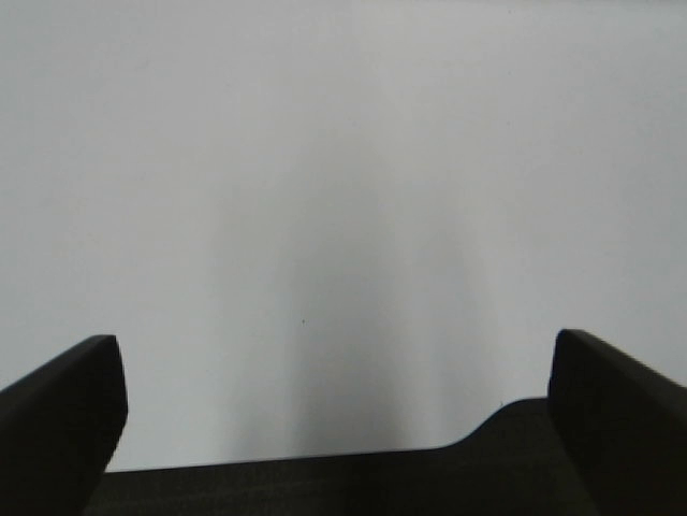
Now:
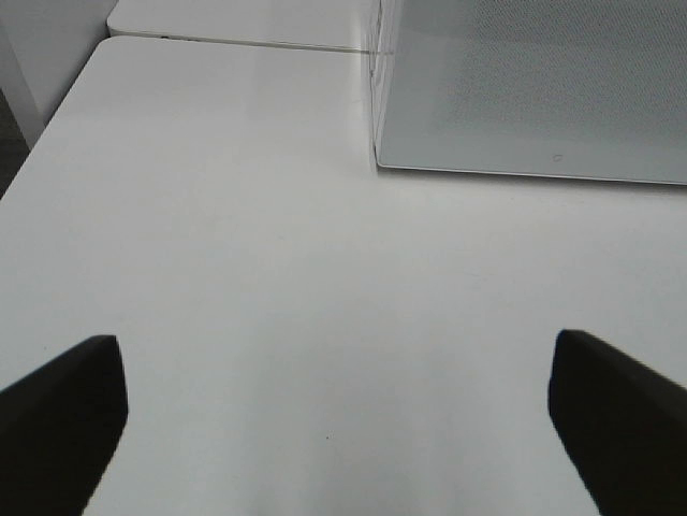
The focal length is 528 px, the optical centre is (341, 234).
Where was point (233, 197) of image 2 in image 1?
[160, 46]
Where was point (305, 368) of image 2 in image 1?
[269, 255]
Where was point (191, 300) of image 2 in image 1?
[128, 186]
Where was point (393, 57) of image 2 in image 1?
out of view
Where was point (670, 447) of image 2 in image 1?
on the gripper
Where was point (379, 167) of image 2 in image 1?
out of view
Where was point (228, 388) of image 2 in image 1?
[185, 286]
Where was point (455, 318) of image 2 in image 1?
[434, 183]
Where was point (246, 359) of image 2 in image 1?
[202, 251]
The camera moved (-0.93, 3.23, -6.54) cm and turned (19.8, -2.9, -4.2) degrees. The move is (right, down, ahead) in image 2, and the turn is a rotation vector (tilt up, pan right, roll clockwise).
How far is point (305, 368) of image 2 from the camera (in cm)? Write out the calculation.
Same point in image 1: (269, 255)
Lens distortion: small
Corrected for the turn = (269, 255) rotated by (-19.8, 2.9, 4.2) degrees = (283, 442)
Parallax in y = 442 - 368 = 74 px
Pixels from centre = 442 - 234 = 208 px
Depth = (focal length * move down - pixels from centre * move ahead) / parallax = (528 * 3.23 - 208 * (-6.54)) / 74 = (1705.44 - (-1360.32)) / 74 = 3065.76 / 74 = 41.4 cm
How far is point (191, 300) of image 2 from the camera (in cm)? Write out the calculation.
Same point in image 1: (128, 186)
Lens distortion: small
Corrected for the turn = (128, 186) rotated by (-19.8, 2.9, 4.2) degrees = (151, 356)
Parallax in y = 356 - 300 = 56 px
Pixels from centre = 356 - 234 = 122 px
Depth = (focal length * move down - pixels from centre * move ahead) / parallax = (528 * 3.23 - 122 * (-6.54)) / 56 = (1705.44 - (-797.88)) / 56 = 2503.32 / 56 = 44.7 cm
